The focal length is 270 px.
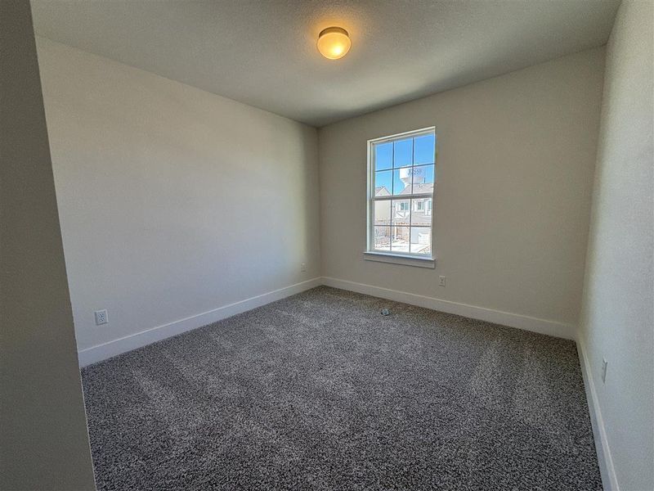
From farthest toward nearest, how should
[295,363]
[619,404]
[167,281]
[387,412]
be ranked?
[167,281]
[295,363]
[387,412]
[619,404]

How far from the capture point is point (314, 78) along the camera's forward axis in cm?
253

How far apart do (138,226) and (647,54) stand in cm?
336

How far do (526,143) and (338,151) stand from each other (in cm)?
223

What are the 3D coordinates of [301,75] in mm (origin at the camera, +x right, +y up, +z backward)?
(-239, 1573, -2480)

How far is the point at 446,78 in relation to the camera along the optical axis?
2.58 meters

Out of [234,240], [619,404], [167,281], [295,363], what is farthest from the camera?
[234,240]

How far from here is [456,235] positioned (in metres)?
2.96

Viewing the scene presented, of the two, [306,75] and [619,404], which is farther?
[306,75]

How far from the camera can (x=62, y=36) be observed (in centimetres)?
188

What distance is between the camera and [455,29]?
1.87 meters

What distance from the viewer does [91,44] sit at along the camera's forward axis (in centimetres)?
197

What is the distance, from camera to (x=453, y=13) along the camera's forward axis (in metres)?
1.73

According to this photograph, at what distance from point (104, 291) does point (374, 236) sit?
303 cm

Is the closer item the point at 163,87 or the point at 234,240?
the point at 163,87

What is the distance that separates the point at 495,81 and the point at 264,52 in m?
2.17

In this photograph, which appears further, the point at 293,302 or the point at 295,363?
the point at 293,302

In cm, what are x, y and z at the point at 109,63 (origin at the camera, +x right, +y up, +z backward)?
(-176, 147, -217)

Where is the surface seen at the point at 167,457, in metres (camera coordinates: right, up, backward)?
(-0.79, -1.05, -1.33)

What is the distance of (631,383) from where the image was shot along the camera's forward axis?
1013 millimetres

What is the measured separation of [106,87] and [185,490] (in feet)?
9.19

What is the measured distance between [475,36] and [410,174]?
1538 mm

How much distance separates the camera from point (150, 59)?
2.18 metres
